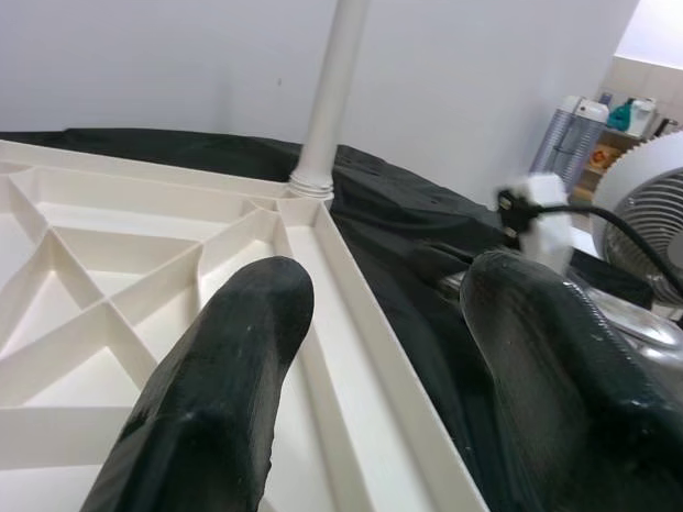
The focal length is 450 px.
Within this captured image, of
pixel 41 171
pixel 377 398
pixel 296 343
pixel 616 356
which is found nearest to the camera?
pixel 616 356

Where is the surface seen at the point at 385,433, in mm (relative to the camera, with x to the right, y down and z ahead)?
(22, 89, 224)

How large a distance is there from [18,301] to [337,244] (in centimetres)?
22.5

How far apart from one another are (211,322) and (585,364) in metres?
0.05

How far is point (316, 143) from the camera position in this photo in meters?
0.44

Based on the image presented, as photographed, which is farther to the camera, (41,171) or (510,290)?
(41,171)

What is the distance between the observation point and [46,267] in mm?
273

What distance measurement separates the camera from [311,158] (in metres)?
0.44

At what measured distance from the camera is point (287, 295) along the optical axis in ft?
0.28

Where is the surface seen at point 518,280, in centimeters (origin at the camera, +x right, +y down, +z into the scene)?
(3.2, 0.4, 7.9)

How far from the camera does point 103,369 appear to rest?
22.3 cm

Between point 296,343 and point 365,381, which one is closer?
point 296,343

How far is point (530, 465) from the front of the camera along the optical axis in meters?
0.07

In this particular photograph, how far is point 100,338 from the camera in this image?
230mm

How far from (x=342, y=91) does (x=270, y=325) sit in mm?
399

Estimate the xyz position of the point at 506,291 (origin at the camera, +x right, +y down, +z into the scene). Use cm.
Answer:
(3.0, 0.7, 8.1)

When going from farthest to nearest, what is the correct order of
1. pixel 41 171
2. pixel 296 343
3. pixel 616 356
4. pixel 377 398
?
pixel 41 171 > pixel 377 398 > pixel 296 343 > pixel 616 356

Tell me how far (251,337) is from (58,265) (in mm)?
261

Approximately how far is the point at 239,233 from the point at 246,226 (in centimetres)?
1.4

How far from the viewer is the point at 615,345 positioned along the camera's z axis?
6.2cm

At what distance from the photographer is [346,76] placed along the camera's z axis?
0.43 meters

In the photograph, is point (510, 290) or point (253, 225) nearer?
point (510, 290)

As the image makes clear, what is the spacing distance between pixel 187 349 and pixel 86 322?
189 millimetres
